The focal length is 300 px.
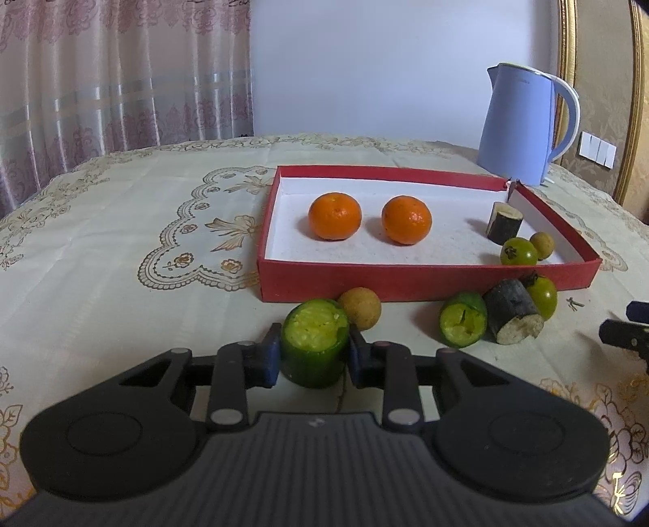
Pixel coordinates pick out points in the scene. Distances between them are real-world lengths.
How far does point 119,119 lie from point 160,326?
0.912 meters

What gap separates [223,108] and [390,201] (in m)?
1.183

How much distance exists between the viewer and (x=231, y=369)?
0.084m

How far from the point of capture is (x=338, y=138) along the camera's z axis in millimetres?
612

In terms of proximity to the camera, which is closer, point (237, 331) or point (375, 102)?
point (237, 331)

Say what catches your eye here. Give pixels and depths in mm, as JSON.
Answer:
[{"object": "small yellow-brown fruit", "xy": [360, 307], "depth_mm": 172}, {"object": "dark cut stub", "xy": [504, 222], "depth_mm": 259}, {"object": "green cucumber chunk", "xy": [314, 349], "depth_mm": 126}, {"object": "green tomato", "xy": [518, 252], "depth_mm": 211}, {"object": "red box", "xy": [406, 280], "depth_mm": 186}, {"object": "small yellow fruit", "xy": [542, 245], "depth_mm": 240}]

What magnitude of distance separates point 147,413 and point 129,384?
0.021 m

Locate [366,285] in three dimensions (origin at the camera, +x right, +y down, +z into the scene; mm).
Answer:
(32, 18, 188)

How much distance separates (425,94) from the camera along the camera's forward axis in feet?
3.246

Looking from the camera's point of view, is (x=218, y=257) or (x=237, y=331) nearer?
(x=237, y=331)

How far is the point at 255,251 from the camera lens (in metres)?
0.250

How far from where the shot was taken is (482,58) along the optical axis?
81.1 centimetres

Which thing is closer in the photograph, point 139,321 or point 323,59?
point 139,321

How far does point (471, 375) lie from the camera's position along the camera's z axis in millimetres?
79

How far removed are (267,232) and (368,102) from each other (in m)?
1.085

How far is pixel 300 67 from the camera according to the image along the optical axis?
1083mm

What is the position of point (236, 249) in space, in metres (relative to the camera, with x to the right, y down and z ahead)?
(-0.067, -0.006, 0.250)

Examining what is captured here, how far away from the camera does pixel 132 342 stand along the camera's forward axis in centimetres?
16.0
